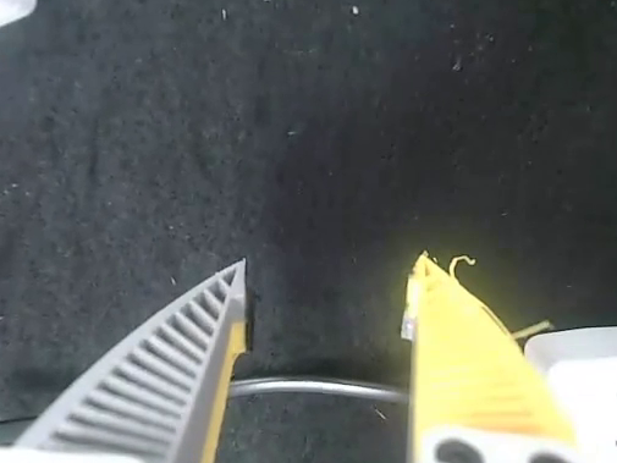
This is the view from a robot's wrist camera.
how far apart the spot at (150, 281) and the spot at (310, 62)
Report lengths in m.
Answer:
~0.068 meters
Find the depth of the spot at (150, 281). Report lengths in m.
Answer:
~0.143 meters
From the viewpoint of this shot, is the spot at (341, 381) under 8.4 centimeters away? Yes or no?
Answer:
no
